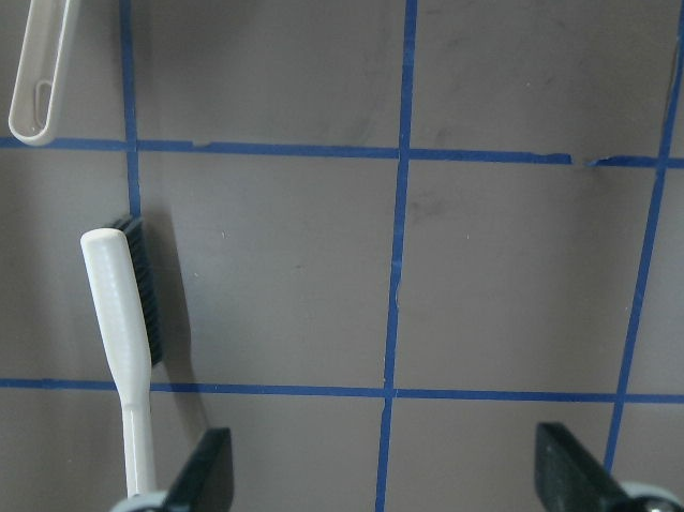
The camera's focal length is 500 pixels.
Need depth of the point at column 172, row 273 from the camera. (Unit: centimetres)
approx. 47.2 cm
what depth is the point at column 638, row 430 at
(Unit: centimetres)
approx. 50.9 cm
i need the depth for the point at column 552, row 306
(Unit: centimetres)
approx. 47.8 cm
Range to the point at column 627, row 93, in centimetres?
approx. 43.1 cm
